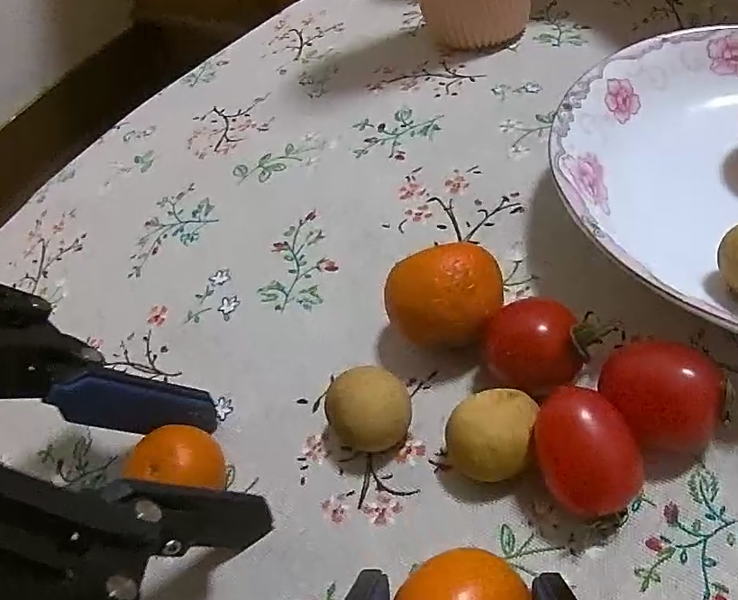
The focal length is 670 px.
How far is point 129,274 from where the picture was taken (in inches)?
11.66

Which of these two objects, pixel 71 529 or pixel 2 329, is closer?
pixel 71 529

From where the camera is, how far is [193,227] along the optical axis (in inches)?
11.93

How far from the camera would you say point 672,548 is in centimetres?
15.1

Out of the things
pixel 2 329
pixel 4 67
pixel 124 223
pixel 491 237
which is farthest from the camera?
pixel 4 67

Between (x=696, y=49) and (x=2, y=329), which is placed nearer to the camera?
(x=2, y=329)

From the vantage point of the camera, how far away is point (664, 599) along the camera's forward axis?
0.468 feet

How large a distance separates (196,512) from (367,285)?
0.107m

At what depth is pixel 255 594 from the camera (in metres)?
0.180

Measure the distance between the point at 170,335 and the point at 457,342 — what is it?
0.121m

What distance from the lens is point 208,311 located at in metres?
0.262

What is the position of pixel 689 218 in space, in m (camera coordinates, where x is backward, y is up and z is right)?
(-0.215, 0.032, 0.110)

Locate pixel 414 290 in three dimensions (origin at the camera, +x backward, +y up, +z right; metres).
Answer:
(-0.199, 0.003, 0.013)

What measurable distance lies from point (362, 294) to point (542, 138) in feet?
0.351

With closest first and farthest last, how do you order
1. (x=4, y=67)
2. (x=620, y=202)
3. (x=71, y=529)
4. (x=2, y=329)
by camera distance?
1. (x=71, y=529)
2. (x=2, y=329)
3. (x=620, y=202)
4. (x=4, y=67)

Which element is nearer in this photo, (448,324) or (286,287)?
(448,324)

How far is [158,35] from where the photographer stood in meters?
1.022

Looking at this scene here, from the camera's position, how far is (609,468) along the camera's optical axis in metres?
0.149

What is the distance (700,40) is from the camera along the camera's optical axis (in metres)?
0.247

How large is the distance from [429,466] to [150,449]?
0.276 feet

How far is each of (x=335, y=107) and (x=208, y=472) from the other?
0.685ft

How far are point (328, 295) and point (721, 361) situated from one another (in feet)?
0.453

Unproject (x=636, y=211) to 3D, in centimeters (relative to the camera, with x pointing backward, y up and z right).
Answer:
(-21.8, 3.3, 9.0)
